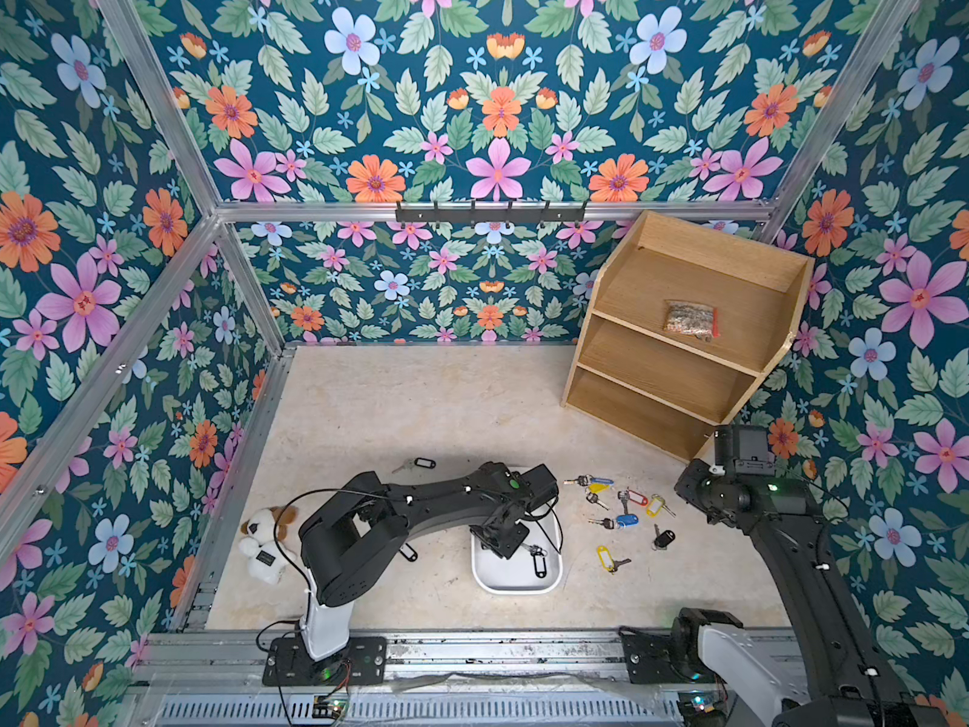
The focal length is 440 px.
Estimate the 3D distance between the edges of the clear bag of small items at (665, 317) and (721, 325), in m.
0.097
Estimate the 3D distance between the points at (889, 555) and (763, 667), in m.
0.386
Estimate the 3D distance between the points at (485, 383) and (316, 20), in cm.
77.9
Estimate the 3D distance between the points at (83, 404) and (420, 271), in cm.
70.4
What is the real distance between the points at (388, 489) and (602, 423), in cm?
67.6
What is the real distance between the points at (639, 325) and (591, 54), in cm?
46.3
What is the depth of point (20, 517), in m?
0.532
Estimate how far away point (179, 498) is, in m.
0.878
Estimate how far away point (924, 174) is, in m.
0.661
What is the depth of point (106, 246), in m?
0.699
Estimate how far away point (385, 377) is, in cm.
116.4
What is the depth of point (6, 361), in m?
0.548
